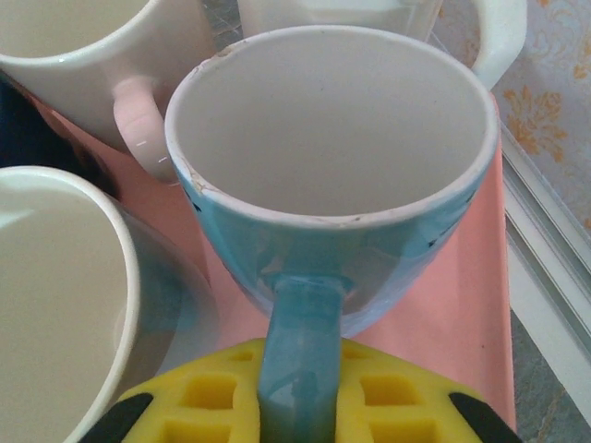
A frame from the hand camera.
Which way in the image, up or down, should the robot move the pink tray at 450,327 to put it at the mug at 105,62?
up
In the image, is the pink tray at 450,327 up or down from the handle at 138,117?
down
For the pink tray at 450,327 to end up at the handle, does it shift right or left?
left
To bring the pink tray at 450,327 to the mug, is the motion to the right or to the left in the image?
left
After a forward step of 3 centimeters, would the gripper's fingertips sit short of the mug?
yes
